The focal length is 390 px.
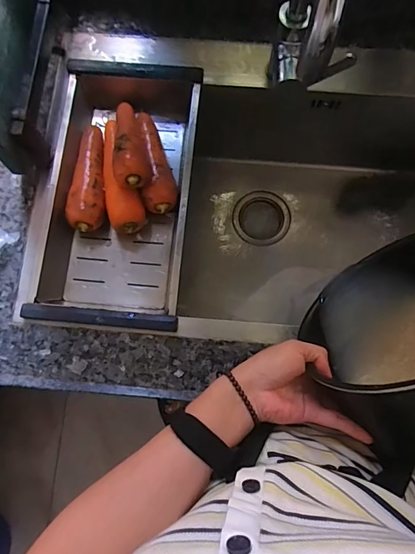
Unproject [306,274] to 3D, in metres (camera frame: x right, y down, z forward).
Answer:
(0.182, -0.004, 0.719)

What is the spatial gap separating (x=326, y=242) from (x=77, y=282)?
0.439m

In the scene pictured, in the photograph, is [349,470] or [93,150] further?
[93,150]

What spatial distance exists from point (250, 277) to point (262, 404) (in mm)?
386

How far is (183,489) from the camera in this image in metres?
0.321

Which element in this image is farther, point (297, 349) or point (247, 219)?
point (247, 219)

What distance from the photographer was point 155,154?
574mm

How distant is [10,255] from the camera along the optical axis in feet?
1.726

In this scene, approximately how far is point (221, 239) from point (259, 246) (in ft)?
0.239

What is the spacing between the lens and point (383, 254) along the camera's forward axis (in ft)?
1.544

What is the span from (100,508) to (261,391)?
0.534ft

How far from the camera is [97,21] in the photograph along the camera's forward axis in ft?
1.942

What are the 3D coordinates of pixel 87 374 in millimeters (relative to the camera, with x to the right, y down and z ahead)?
(-152, 123, 498)

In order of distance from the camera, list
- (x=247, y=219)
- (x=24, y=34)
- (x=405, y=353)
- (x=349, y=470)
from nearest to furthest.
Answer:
(x=349, y=470) < (x=405, y=353) < (x=24, y=34) < (x=247, y=219)

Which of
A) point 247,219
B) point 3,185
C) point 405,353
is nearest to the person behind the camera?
point 405,353

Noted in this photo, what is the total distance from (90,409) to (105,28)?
1139mm

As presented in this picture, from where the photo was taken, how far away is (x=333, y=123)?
0.710 metres

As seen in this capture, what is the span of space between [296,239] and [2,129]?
0.503 metres

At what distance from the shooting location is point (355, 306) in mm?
470

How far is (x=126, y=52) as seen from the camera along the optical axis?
583mm

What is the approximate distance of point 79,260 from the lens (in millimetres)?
581

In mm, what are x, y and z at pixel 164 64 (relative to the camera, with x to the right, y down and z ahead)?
(-62, -306, 567)

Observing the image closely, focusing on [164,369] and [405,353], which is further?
[164,369]
